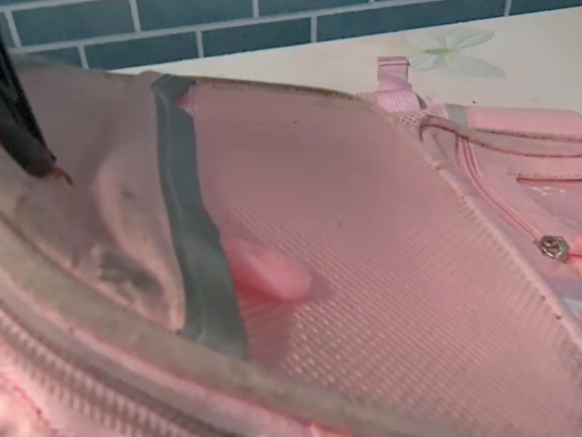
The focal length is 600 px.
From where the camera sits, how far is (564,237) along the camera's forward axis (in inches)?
10.62

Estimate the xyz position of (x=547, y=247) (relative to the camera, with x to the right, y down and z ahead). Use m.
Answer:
(0.106, 0.013, 0.261)

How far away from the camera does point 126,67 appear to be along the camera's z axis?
0.659m

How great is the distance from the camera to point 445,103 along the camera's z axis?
0.508 metres

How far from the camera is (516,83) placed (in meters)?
0.531

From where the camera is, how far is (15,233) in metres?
0.083

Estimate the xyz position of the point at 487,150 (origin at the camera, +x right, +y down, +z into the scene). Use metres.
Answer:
(0.106, -0.033, 0.344)

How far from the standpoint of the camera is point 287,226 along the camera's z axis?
0.527ft

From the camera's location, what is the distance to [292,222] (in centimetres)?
16.2

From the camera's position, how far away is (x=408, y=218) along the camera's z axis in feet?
0.556

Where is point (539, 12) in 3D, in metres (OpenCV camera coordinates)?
(0.248, -0.191, 0.653)

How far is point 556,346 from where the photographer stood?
0.459 ft
